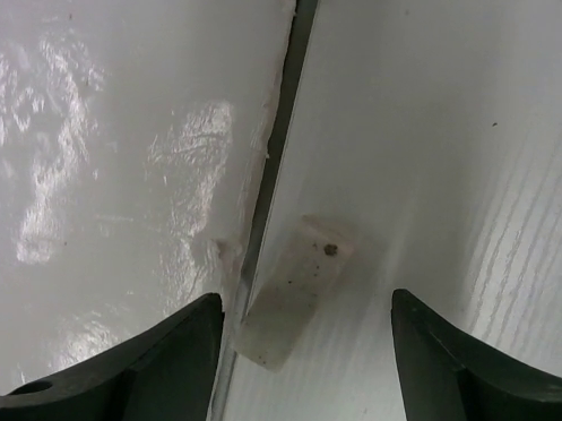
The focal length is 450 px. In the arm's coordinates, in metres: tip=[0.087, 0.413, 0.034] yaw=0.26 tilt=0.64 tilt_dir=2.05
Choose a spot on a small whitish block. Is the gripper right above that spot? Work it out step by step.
Small whitish block: pixel (297, 291)
Spot straight below the gripper: (306, 300)
Gap right in the picture ≈ -0.003 m
Gap up in the picture ≈ 0.003 m
Picture right, in the arm's axes = (cos(yaw), sin(yaw)) = (cos(0.26), sin(0.26)) = (0.966, 0.257)
Picture up, in the arm's axes = (-sin(yaw), cos(yaw)) = (-0.257, 0.966)
Move = gap right × picture right + gap up × picture up = -0.003 × (0.966, 0.257) + 0.003 × (-0.257, 0.966) = (-0.004, 0.002) m
Goal = tip + move = (0.087, 0.413) + (-0.004, 0.002) = (0.083, 0.415) m
Distance to move = √((-0.004)² + 0.002²) = 0.004 m
Lined up (within 0.02 m)? 0.004 < 0.02, so yes
